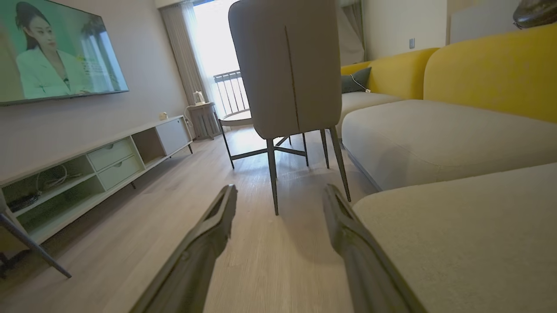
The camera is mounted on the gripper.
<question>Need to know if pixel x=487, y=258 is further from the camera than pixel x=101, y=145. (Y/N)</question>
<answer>N</answer>
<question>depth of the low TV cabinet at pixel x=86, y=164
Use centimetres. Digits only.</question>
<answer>144</answer>
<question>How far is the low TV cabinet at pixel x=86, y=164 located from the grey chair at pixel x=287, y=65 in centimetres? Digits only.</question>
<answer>154</answer>
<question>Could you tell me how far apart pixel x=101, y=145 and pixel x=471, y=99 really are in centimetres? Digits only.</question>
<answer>240</answer>
